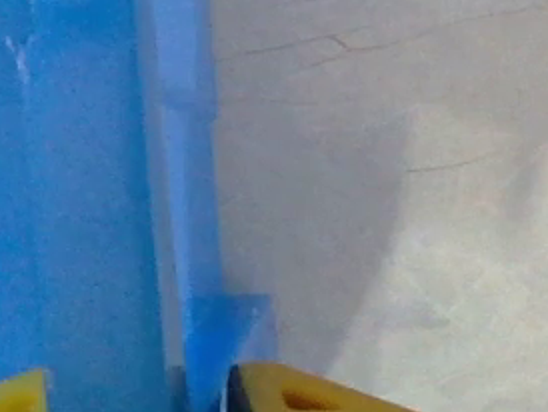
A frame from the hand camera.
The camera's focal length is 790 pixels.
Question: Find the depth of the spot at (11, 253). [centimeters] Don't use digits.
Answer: Eighteen centimetres

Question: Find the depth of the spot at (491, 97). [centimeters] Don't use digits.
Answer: Seventeen centimetres

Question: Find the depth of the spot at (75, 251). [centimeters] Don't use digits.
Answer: Six centimetres

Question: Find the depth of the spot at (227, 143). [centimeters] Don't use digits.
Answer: Eighteen centimetres

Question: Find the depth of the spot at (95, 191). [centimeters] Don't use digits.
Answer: Six centimetres

